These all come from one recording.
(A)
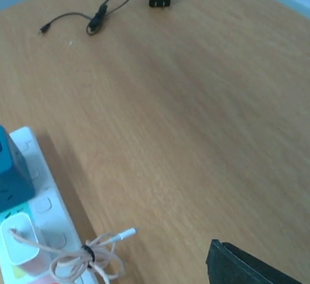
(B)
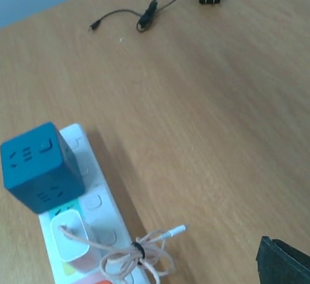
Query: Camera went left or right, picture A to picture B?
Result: Left
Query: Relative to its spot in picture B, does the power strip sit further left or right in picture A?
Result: Left
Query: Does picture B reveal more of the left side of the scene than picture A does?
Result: Yes
